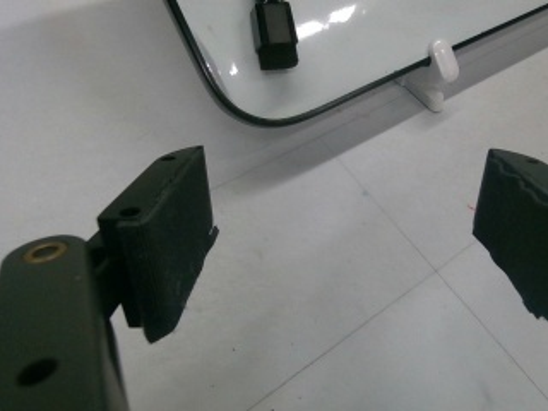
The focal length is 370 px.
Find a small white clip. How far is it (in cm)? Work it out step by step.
Pixel: (423, 81)
Endpoints: (418, 97), (454, 55)
Size in pixels = √((454 - 418)² + (97 - 55)²) = 55 px
True size ≈ 2.9 cm
Distance from the camera = focal length × true size / size in pixels = 370 × 2.9 / 55 = 19.5 cm
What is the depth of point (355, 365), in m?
0.140
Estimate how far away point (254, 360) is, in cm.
13.8
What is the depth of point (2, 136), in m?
0.187
